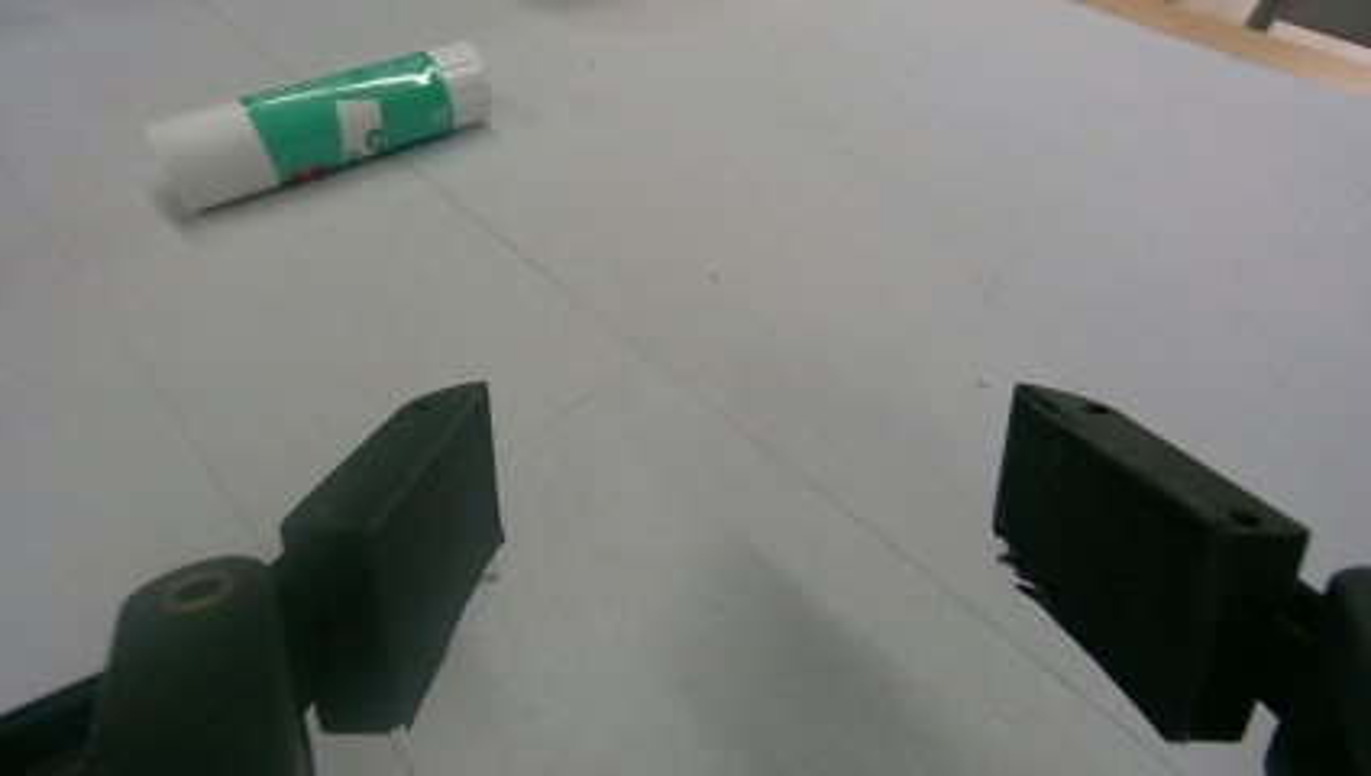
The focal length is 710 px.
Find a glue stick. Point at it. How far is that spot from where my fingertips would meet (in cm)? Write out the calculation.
Where the fingertips would meet: at (739, 428), depth ≈ 11.2 cm
Glue stick: at (315, 124), depth ≈ 20.4 cm
Ahead = object depth - fingertip depth = 20.4 - 11.2 = 9.2 cm
Right of the fingertips ≈ -11.7 cm
Down from the fingertips ≈ -8.3 cm
Straight-line distance = sqrt(ahead^2 + right^2 + down^2) = sqrt(9.2^2 + (-11.7)^2 + (-8.3)^2) = 17.0 cm
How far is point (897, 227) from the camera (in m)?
0.214
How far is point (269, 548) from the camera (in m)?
0.141
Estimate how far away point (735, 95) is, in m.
0.260
